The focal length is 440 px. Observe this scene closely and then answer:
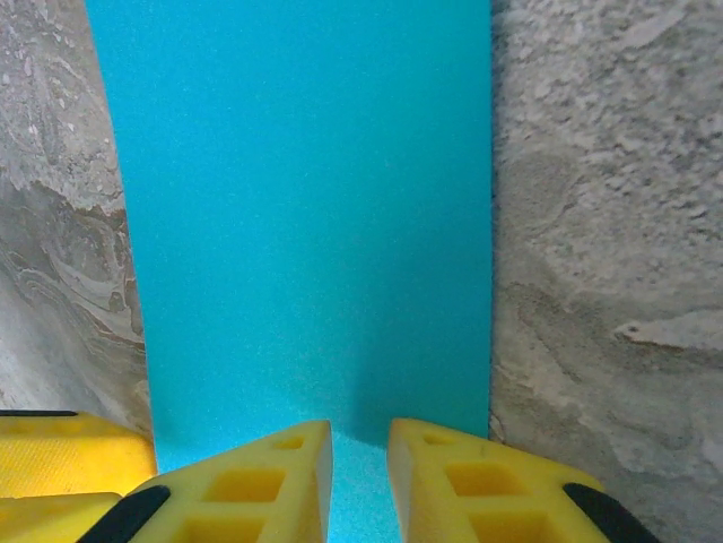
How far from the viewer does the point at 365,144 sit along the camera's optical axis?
0.08 metres

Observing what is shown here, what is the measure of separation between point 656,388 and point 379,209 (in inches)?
2.02

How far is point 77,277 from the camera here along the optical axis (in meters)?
0.15

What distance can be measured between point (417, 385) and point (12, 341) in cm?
20.6

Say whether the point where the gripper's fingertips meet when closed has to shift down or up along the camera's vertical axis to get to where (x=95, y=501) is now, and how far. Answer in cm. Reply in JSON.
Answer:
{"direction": "down", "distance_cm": 2.0}

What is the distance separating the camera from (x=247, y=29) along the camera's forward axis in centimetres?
8.4

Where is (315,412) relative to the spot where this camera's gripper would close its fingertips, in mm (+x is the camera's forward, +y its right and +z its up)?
(9, -12, 3)

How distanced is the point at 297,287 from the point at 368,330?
0.062 ft

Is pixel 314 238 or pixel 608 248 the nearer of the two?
pixel 608 248

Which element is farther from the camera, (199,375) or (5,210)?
(5,210)

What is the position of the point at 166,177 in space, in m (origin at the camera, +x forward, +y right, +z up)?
(0.108, -0.048, 0.023)

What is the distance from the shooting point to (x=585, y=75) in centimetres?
5.8

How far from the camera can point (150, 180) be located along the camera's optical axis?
0.367ft

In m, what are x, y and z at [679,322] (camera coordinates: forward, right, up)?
(0.060, 0.044, -0.007)

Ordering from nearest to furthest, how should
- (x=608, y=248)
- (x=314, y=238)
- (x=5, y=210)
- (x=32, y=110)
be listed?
(x=608, y=248) → (x=314, y=238) → (x=32, y=110) → (x=5, y=210)

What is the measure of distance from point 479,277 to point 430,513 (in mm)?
36

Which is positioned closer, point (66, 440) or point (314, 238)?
point (314, 238)

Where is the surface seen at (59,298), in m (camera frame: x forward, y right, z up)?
(0.162, -0.112, -0.010)

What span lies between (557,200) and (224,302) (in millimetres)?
80

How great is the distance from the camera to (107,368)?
0.512 ft

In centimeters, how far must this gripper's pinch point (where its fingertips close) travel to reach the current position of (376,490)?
1.4

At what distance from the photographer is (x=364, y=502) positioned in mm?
101

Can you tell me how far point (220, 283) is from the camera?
108 mm

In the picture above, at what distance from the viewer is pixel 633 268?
0.06 meters

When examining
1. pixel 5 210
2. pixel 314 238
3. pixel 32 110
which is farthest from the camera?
pixel 5 210

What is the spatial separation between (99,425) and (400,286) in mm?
127

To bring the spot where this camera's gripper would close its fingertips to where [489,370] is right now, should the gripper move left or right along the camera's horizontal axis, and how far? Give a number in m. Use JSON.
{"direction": "right", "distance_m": 0.021}
